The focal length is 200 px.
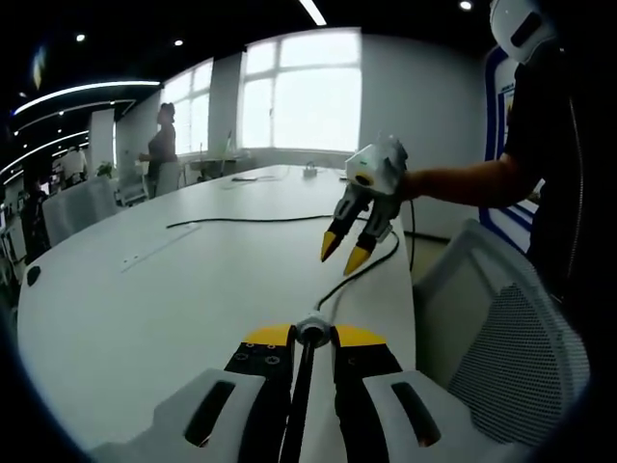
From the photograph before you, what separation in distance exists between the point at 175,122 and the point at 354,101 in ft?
10.845

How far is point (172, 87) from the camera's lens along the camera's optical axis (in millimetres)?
2595

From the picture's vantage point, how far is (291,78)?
6.867ft

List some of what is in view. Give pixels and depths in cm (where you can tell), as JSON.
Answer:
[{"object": "mesh chair", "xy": [512, 358]}, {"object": "gland", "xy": [309, 331], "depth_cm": 11.7}]

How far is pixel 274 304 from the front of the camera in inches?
11.86

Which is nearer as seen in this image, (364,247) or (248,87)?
(364,247)

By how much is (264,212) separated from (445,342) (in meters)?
0.629

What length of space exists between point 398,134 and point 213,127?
2.686 m

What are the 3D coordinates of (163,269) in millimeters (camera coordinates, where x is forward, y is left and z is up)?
(348, 317, -77)

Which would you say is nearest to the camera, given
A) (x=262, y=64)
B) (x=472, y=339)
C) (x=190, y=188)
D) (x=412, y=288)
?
(x=472, y=339)

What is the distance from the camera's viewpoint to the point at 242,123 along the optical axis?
256.7 centimetres

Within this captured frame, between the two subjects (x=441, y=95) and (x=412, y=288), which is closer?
(x=412, y=288)

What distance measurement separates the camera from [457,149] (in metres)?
1.757

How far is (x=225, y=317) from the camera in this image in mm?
263

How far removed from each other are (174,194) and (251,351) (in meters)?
1.166

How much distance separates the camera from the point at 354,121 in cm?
210.3

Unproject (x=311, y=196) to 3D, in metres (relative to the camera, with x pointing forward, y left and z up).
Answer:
(0.909, 0.000, 0.168)

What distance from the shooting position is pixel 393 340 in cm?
23.6
